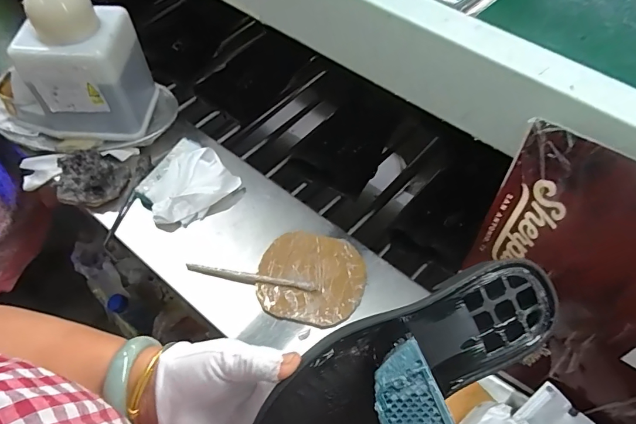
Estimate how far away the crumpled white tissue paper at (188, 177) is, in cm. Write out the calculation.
Edges: (153, 220), (219, 157)
Actual span ≈ 15.0 cm
Span in pixels = √((219 - 153)² + (220 - 157)²) = 91 px
Focal length ≈ 430 px
Depth = focal length × actual span / span in pixels = 430 × 15.0 / 91 = 70.9 cm
